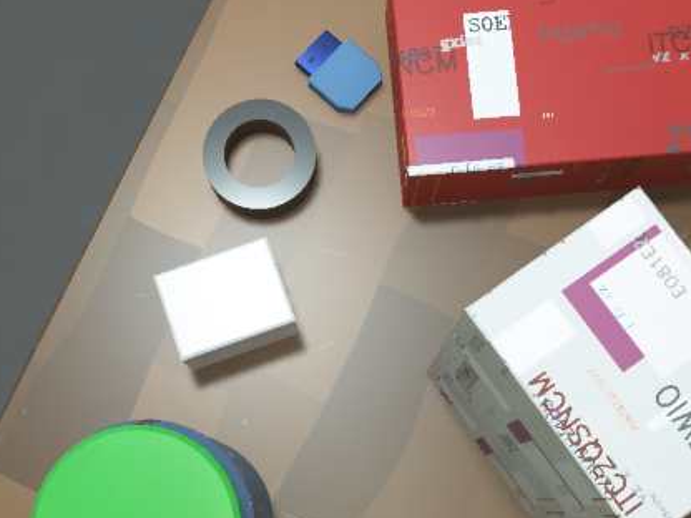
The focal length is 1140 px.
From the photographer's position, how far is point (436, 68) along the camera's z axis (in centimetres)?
48.6

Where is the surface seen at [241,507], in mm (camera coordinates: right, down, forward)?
(-36, 86, 388)

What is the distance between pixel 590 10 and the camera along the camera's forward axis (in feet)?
1.612

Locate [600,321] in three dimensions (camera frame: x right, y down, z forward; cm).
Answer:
(7.6, 1.9, 34.1)

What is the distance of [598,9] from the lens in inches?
19.35

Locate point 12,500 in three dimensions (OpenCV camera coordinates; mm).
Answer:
(-148, 108, 500)

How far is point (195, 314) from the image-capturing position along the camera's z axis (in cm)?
47.9

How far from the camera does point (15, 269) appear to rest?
4.878 ft

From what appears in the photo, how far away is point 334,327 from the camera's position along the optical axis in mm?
516

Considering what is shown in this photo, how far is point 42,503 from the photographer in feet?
1.222

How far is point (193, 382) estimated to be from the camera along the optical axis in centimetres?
51.1

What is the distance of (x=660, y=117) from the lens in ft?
1.579
